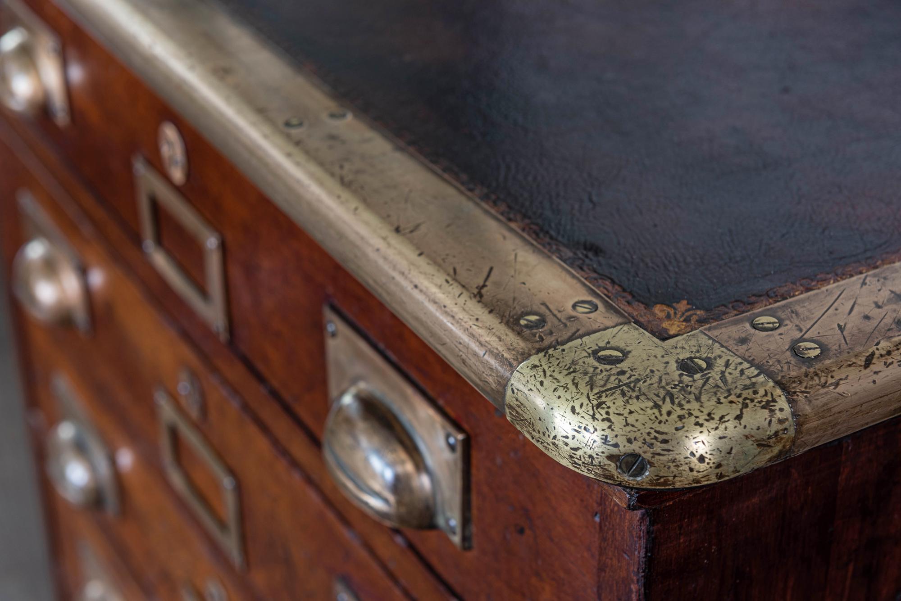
### Which one's further back, the brass corner cap at (648, 408) or the recessed brass handle plate at (391, 441)? Format: JSON
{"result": "recessed brass handle plate"}

### Estimate how far the surface at (885, 405) lies from the brass knob at (378, 462) in the physical scene. Answer in cm. Format: JSON
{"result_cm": 12.3}

### From the camera's point of view, which is nearer: the brass knob at (378, 462) or the surface at (624, 465)? Format: JSON
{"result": "surface at (624, 465)"}

### Please report the distance between the lens and the metal bracket plate at (412, 417). Answer in cm. Format: JSON
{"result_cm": 37.5}

### depth of the brass label holder at (166, 262)
Answer in cm. Format: JSON
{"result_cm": 49.9}

### Work out how far the brass label holder at (166, 262) is from the metal bracket plate at (412, 417). Answer in cm. Format: JSON
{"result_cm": 15.3}

### Can you tell how far the surface at (885, 405) is from the camera? Answer in cm. Format: JSON
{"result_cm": 31.1}

### Depth-wise, which is further back, the surface at (171, 74) or the surface at (686, 230)? Format: JSON
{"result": "surface at (171, 74)"}

